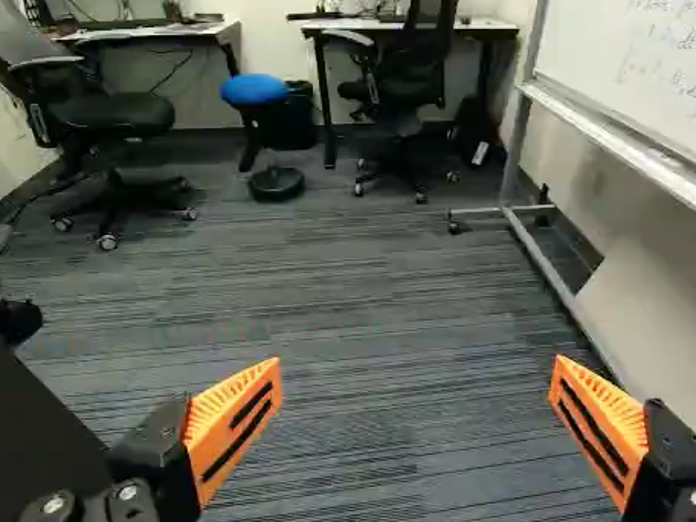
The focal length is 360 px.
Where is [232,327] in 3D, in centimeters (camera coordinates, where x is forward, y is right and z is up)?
(140.3, -41.6, -24.5)

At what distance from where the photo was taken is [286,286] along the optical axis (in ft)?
5.139

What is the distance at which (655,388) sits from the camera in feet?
2.917

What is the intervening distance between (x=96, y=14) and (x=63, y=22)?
20.9cm

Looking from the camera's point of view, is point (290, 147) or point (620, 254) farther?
point (290, 147)

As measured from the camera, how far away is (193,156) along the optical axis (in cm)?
276.9

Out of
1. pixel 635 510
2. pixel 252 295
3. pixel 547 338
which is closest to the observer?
pixel 635 510

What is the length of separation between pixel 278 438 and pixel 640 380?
1085 millimetres

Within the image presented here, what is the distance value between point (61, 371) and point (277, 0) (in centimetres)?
240.9

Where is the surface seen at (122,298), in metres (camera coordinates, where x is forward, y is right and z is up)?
(1.591, -0.886, -0.153)

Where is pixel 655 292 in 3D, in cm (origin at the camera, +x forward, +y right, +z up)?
(91.4, 88.6, -8.6)

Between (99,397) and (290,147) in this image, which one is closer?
(99,397)

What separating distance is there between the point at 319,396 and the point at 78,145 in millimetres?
1481

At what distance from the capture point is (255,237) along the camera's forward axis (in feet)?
6.200

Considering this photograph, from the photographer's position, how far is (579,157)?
4.922ft

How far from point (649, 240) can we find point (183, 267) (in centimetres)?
178.3

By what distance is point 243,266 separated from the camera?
1.704 m

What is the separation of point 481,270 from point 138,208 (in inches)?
73.92

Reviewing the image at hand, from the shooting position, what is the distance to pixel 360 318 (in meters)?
1.373

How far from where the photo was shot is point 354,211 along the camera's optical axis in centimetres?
202.8

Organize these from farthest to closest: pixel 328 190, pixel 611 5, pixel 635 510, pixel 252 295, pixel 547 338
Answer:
pixel 328 190 → pixel 252 295 → pixel 547 338 → pixel 611 5 → pixel 635 510

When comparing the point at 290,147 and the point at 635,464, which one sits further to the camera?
the point at 290,147

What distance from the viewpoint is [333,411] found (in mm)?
1080
